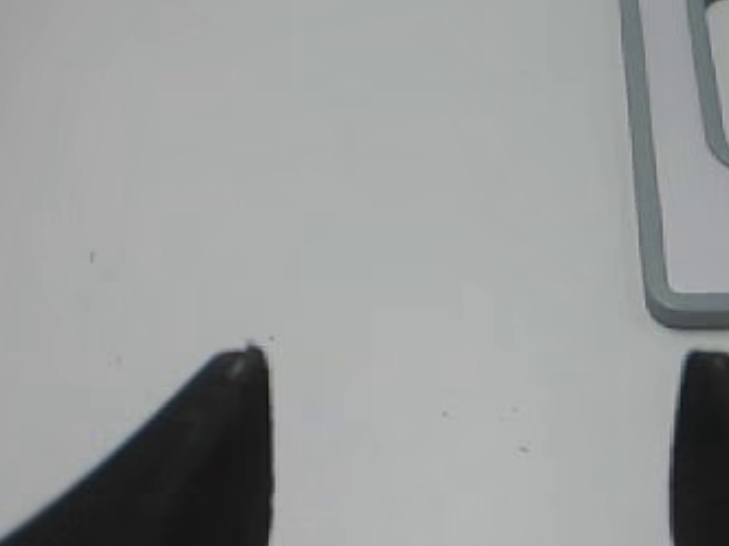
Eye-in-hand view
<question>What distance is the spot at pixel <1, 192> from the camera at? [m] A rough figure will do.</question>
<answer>0.46 m</answer>
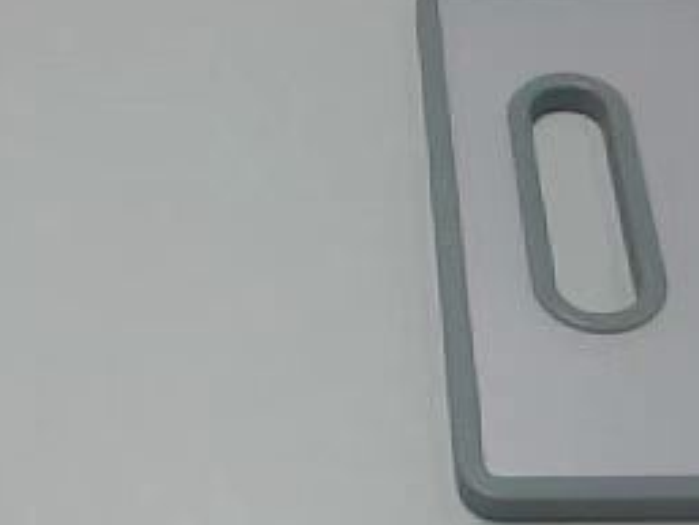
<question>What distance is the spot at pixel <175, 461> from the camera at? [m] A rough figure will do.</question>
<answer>0.39 m</answer>
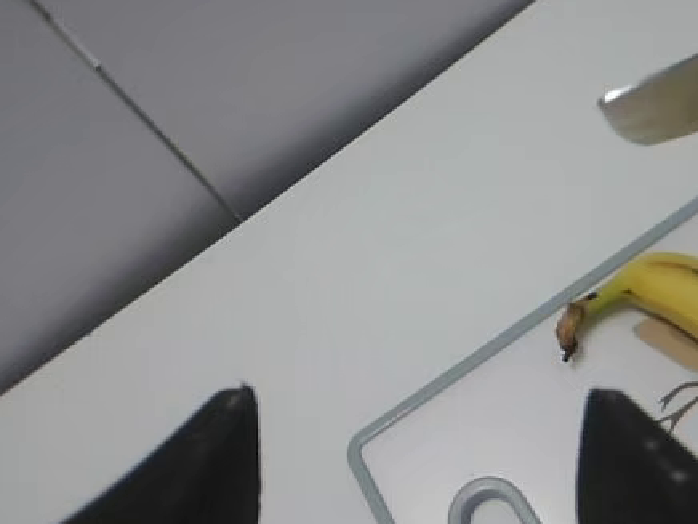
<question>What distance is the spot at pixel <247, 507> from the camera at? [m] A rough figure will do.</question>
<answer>0.09 m</answer>
